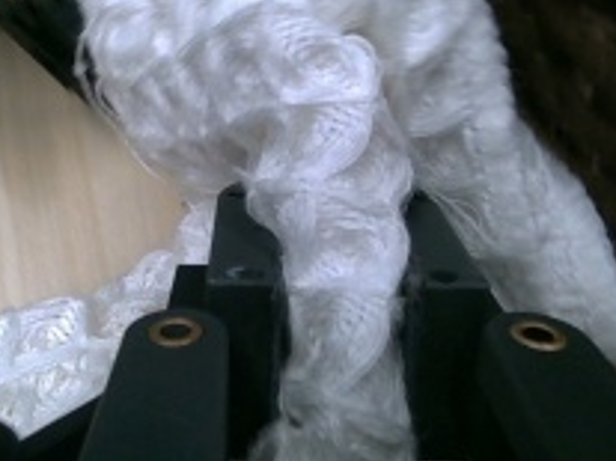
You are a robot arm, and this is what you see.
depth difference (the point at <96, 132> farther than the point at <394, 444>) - 10.9 centimeters
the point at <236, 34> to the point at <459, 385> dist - 5.2 centimeters
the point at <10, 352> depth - 9.4 centimeters
